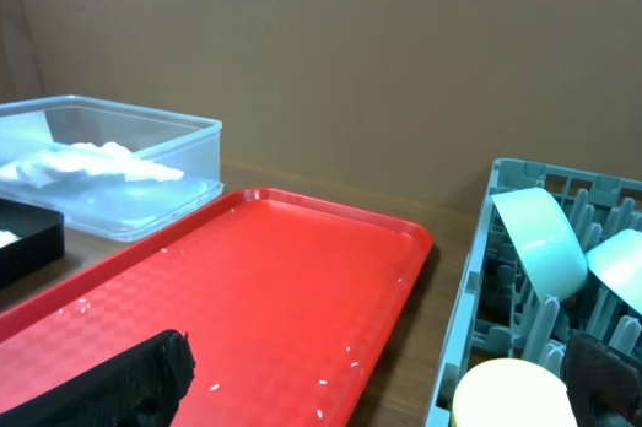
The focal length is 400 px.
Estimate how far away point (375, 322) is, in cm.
38.2
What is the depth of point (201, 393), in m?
0.294
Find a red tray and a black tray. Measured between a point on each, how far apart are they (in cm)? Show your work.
Red tray: at (276, 275), depth ≈ 43.3 cm
Black tray: at (48, 249), depth ≈ 41.2 cm
Gap in the image plane ≈ 23.7 cm
Depth gap = 43.3 - 41.2 = 2.1 cm
Total distance = sqrt(gap in the image plane^2 + depth gap^2) = sqrt(23.7^2 + 2.1^2) = 23.8 cm
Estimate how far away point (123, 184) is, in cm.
45.4
